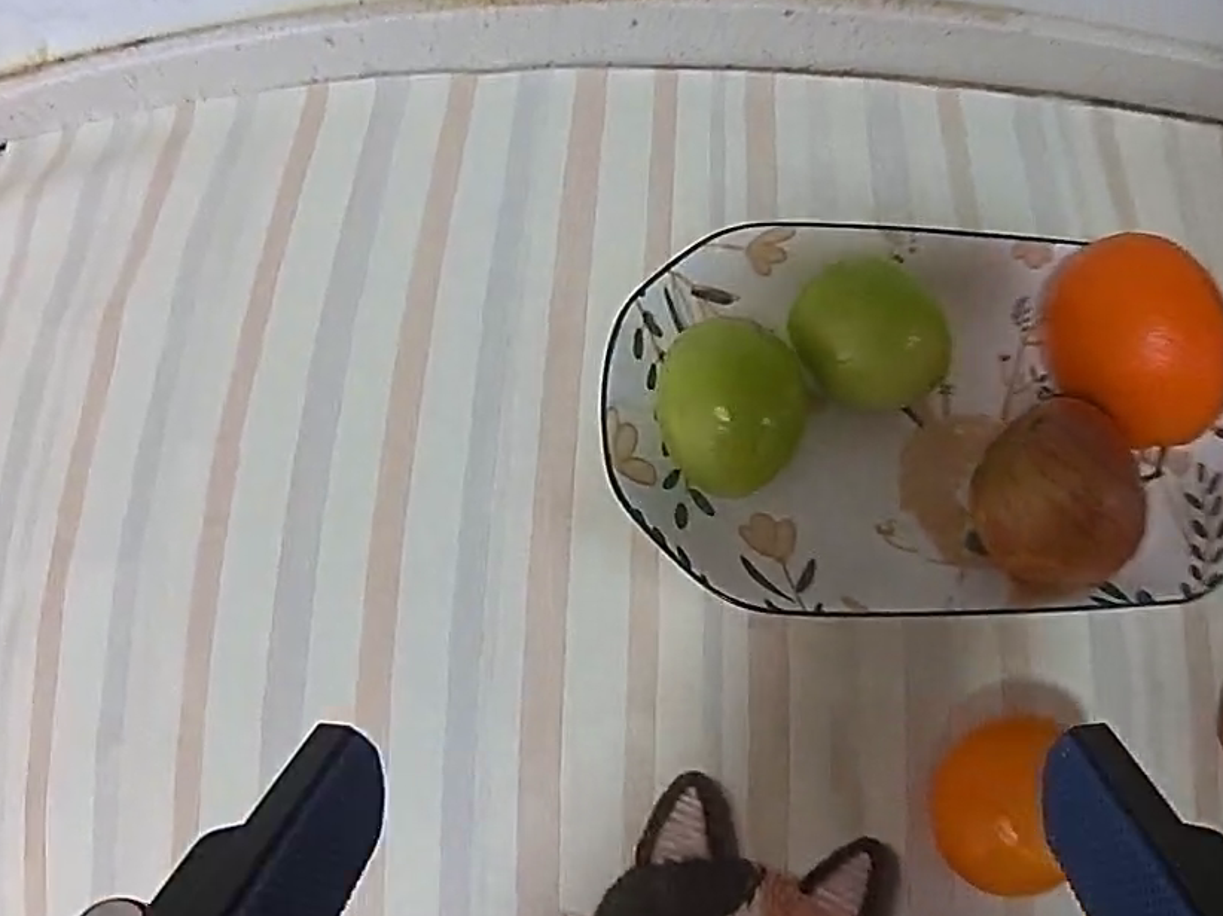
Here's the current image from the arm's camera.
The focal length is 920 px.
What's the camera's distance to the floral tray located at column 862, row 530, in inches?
13 inches
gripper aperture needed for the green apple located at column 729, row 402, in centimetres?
5 centimetres
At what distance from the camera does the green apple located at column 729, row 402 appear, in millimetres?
304 millimetres
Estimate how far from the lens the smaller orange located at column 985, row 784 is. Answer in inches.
11 inches
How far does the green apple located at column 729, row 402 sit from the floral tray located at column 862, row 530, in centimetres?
8 centimetres
